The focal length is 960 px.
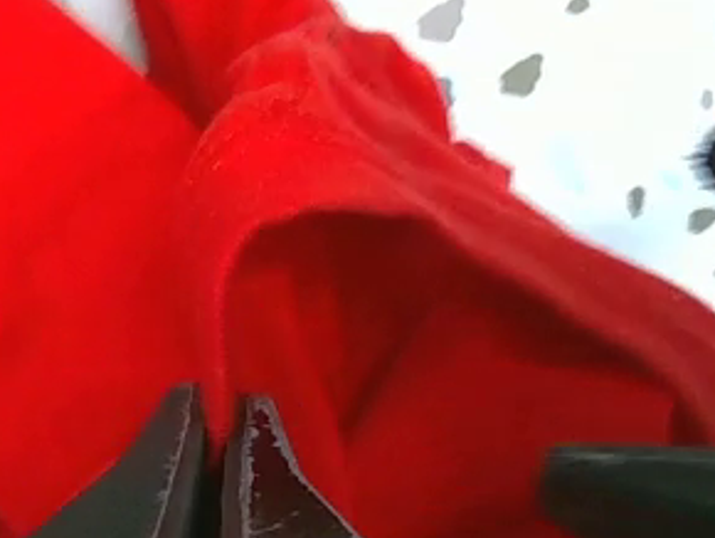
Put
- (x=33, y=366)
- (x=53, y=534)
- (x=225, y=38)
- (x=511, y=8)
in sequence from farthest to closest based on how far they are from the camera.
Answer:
(x=511, y=8) > (x=225, y=38) > (x=33, y=366) > (x=53, y=534)

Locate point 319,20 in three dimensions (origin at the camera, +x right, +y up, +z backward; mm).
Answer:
(-10, 62, -241)

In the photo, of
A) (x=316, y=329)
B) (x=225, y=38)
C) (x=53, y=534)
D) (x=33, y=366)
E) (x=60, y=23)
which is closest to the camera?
(x=53, y=534)

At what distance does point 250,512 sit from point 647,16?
27.0 centimetres

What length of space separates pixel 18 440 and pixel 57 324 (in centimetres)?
2.5

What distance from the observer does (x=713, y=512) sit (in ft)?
0.370

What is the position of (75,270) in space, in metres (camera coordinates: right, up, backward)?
(-0.060, 0.000, -0.200)

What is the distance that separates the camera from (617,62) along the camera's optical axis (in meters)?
0.315

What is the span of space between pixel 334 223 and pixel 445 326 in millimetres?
29

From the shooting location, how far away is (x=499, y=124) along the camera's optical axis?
0.300 metres

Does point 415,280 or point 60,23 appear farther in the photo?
point 60,23

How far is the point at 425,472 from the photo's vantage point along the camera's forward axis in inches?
6.86

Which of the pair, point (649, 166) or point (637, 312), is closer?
point (637, 312)

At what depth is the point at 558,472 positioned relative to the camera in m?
0.132

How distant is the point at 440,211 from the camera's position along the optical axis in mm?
163

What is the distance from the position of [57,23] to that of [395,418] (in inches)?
4.68

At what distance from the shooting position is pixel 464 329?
17.7cm

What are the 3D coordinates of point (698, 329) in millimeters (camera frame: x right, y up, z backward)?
(63, -11, -183)

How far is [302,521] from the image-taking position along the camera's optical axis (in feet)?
0.306

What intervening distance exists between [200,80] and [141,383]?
0.083m

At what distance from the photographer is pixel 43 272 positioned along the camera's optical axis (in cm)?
19.9
